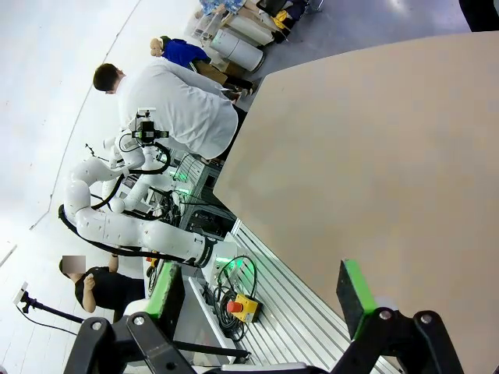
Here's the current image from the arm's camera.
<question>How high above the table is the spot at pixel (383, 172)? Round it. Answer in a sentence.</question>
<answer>Measured up from the table, the spot at pixel (383, 172) is at 0 centimetres.</answer>
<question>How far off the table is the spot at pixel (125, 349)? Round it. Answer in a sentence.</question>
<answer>Measured up from the table, the spot at pixel (125, 349) is at 39 centimetres.</answer>
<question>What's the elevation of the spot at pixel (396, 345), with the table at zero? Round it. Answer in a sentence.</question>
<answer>Relative to the table, the height of the spot at pixel (396, 345) is 31 centimetres.</answer>
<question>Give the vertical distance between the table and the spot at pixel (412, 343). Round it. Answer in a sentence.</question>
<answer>Relative to the table, the height of the spot at pixel (412, 343) is 30 centimetres.</answer>
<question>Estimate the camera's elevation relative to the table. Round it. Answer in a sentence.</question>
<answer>The lens's height over the table is 41 centimetres.</answer>
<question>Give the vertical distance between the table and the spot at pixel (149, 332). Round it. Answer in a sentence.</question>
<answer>Relative to the table, the height of the spot at pixel (149, 332) is 38 centimetres.</answer>
